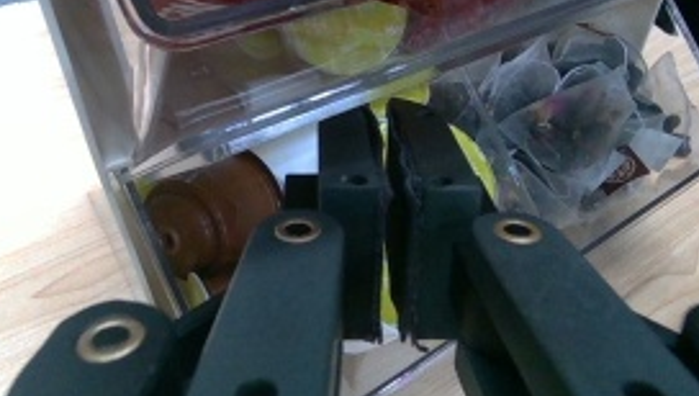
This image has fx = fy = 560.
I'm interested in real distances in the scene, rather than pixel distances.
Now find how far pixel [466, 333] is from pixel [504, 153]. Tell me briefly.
The distance separating pixel [504, 153] and pixel [466, 333] is roughly 14.7 cm.
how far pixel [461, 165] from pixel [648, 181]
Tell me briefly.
The distance separating pixel [461, 165] and pixel [648, 181] is roughly 18.4 cm.
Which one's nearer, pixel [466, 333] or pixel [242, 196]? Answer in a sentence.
For pixel [466, 333] versus pixel [242, 196], closer to the camera is pixel [466, 333].
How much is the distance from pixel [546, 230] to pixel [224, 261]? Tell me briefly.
The distance from pixel [546, 230] to pixel [224, 261] is 12.9 cm.
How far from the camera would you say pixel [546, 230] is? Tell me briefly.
Looking through the camera, pixel [546, 230] is about 7.9 cm away.
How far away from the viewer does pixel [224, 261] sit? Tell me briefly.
The distance from the camera to pixel [224, 261] is 18.7 cm.
